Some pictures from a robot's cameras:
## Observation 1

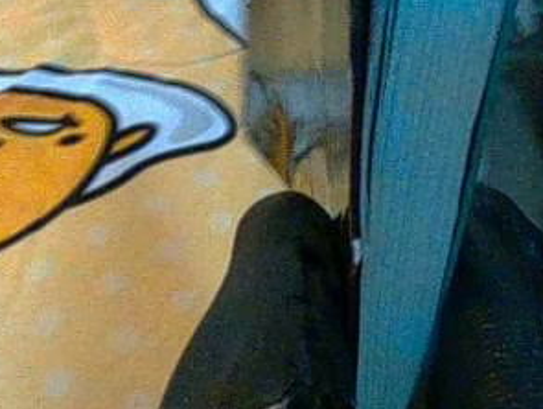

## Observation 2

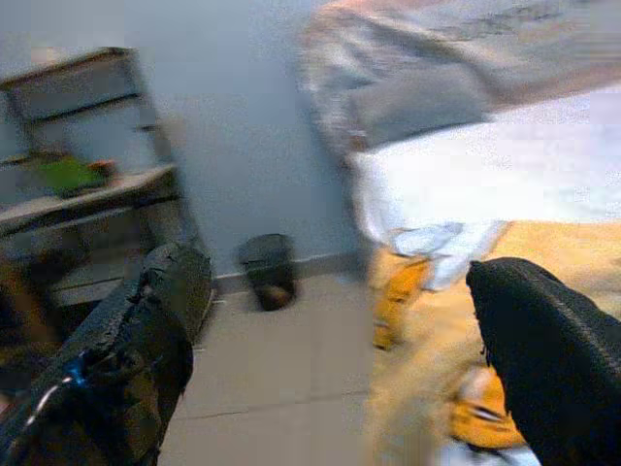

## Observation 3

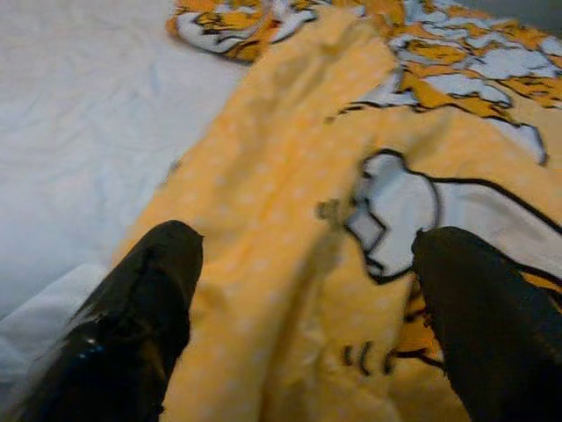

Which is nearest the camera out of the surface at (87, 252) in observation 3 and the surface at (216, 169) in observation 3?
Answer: the surface at (87, 252) in observation 3
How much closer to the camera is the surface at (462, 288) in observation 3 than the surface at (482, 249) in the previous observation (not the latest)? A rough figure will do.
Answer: 0.41 m
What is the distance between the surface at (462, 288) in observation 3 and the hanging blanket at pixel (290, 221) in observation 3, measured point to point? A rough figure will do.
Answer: ~0.20 m
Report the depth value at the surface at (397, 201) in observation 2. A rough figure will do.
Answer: ~0.80 m
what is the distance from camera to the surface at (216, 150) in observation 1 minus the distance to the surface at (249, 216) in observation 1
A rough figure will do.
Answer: ~0.25 m
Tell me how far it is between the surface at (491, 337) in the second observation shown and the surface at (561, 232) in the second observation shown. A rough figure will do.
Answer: ~0.45 m
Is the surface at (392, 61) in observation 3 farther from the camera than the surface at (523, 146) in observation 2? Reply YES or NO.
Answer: NO
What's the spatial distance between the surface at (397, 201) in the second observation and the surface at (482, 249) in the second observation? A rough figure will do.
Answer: ~0.32 m
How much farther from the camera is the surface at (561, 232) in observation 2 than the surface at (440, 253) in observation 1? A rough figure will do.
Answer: 0.40 m
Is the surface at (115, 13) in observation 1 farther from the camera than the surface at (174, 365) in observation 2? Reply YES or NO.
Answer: YES
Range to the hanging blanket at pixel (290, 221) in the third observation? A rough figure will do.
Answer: ~0.28 m
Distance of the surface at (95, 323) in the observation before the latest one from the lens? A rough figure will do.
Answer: ~0.06 m
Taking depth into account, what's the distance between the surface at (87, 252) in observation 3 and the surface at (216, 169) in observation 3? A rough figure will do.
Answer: ~0.12 m
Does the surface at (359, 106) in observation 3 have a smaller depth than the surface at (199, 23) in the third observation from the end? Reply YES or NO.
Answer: YES
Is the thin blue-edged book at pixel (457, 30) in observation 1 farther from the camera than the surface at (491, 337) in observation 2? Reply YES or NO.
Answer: NO
